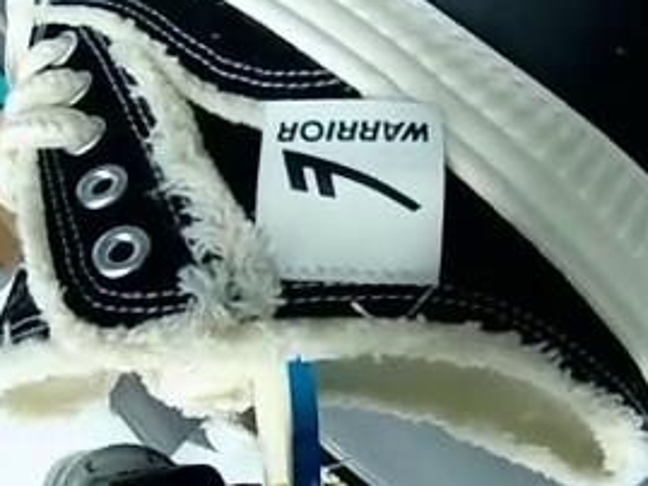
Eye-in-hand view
Input: Compared to the shoe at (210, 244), does the white label lie to the left or the right in this wrist-camera image?
Output: right
Input: Is the white label too wide for gripper fingers that max out at 7 centimeters?
Output: no
